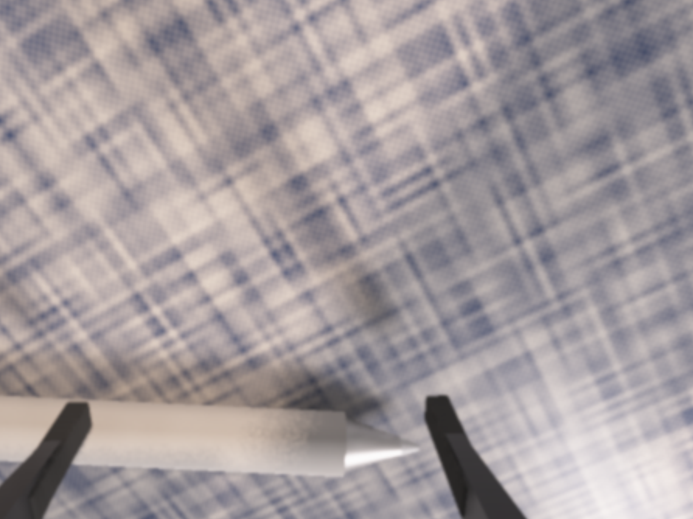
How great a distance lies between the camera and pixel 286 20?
13.1 centimetres

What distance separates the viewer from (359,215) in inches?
5.79

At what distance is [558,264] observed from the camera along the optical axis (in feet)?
0.510

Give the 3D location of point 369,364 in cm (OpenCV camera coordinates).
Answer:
(0.6, 2.9, 16.2)

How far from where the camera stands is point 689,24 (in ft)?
0.453

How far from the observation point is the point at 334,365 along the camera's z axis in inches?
6.34

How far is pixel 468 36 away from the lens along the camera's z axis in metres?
0.135

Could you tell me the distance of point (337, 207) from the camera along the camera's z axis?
14.6 centimetres

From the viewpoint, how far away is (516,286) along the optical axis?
15.7cm

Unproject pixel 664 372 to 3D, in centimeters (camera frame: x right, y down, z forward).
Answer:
(8.6, 3.1, 16.8)

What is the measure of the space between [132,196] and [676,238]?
0.135 metres
